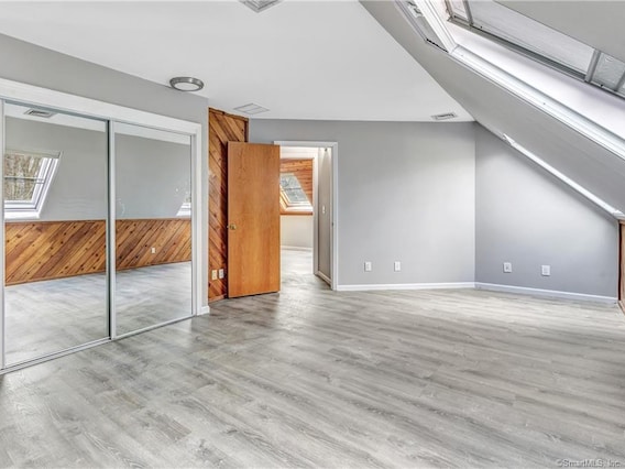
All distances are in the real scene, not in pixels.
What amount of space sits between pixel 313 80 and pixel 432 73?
1.04 meters

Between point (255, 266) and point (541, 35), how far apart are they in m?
3.68

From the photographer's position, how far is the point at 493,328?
330 centimetres

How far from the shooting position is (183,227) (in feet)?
11.7

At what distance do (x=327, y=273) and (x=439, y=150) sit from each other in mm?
2426

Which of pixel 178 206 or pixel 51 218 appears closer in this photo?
pixel 51 218

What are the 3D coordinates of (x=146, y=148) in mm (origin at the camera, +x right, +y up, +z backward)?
(-1549, 808, -3215)

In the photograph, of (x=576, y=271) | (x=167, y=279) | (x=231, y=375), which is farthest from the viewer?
(x=576, y=271)

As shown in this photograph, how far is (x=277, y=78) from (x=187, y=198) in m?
1.49

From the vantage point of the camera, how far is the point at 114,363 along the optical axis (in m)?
2.45

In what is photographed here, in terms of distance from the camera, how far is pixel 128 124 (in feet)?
9.93

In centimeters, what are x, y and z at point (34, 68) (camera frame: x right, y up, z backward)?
(-197, 118, -241)

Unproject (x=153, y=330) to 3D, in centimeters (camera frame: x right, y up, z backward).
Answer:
(-146, -88, -316)

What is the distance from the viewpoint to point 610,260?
4.20 m

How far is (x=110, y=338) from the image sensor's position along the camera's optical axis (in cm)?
291

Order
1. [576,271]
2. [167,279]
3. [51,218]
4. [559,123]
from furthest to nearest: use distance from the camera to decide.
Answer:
[576,271]
[167,279]
[51,218]
[559,123]

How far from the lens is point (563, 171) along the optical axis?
337cm

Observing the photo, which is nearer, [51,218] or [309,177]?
[51,218]

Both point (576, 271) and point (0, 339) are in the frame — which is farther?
point (576, 271)

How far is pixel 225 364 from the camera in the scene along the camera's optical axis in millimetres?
2442

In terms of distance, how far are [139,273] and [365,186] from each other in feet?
10.0

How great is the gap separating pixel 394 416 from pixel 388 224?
10.9 ft

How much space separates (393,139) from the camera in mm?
4902
